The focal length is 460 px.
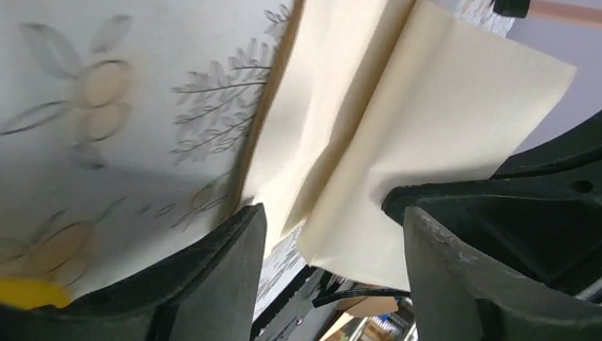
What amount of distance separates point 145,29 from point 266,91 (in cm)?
5.1

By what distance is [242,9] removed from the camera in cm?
9.4

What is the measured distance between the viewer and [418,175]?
0.190 metres

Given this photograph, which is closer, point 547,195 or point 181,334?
point 181,334

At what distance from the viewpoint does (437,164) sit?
187mm

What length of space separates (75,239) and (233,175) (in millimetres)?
52

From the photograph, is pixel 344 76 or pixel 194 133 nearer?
pixel 194 133

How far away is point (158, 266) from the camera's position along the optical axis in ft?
0.311

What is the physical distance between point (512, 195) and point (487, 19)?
0.803 ft

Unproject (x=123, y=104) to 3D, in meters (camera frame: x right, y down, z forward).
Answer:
(-0.031, -0.012, 0.083)

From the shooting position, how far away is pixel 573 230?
18.6 cm

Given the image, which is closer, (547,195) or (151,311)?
(151,311)

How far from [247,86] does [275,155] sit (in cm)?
4.1

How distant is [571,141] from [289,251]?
0.156 m

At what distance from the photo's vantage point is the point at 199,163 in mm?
117

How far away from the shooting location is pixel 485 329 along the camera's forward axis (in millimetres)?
62

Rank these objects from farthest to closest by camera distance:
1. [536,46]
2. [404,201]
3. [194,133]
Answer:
1. [536,46]
2. [404,201]
3. [194,133]

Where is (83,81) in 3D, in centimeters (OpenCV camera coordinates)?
(-3.4, -1.4, 7.3)

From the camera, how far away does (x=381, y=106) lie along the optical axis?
18.3 centimetres

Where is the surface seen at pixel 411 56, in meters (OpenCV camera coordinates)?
(0.042, -0.044, 0.170)

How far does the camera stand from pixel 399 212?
18.9 centimetres

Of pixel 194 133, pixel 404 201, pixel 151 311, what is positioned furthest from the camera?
pixel 404 201
